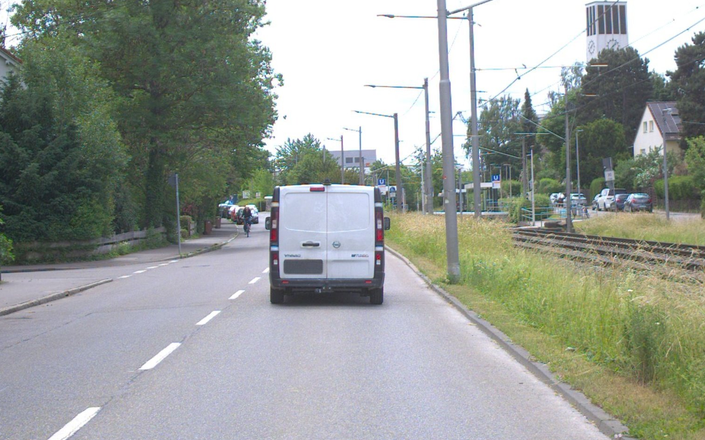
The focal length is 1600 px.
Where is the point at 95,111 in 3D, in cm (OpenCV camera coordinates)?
(-884, -374, 5534)

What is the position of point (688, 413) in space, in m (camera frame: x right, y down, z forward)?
(2.29, 1.31, 10.93)

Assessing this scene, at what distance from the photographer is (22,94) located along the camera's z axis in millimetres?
56062

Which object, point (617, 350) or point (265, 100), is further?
point (265, 100)

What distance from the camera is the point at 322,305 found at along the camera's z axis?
25.6 metres

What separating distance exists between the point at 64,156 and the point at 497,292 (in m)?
30.5

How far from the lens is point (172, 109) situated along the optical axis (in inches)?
2799

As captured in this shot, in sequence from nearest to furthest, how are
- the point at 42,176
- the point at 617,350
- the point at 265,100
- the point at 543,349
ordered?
1. the point at 617,350
2. the point at 543,349
3. the point at 42,176
4. the point at 265,100

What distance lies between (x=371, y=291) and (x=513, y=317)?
4.02m

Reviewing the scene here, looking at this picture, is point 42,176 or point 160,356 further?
point 42,176

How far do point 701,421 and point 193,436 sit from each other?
3.39 m

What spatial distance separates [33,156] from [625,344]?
4140cm

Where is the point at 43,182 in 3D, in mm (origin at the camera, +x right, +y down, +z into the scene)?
(-10247, -1232, 53232)

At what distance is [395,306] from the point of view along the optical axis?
25579 millimetres

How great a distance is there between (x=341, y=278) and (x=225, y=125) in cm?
4842

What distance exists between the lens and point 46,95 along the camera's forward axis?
58.5 meters

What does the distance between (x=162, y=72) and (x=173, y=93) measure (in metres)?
3.82

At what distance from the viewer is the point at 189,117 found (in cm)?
7090

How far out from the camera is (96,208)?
179ft

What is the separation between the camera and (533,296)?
2232cm

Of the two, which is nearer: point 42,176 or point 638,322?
point 638,322

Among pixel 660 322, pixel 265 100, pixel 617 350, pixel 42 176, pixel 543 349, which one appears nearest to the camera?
pixel 660 322

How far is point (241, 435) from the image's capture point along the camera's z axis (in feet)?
35.7
